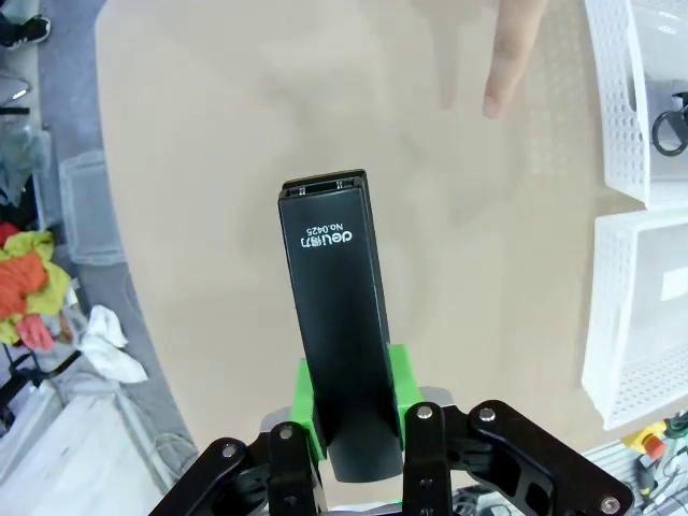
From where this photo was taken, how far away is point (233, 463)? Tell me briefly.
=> Point (233, 463) sits 9.9 cm from the camera.
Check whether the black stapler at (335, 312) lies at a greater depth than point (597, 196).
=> no
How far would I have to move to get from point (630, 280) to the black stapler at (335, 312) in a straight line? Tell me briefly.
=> The vector from point (630, 280) to the black stapler at (335, 312) has a length of 27.3 cm.
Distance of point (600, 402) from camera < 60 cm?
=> yes
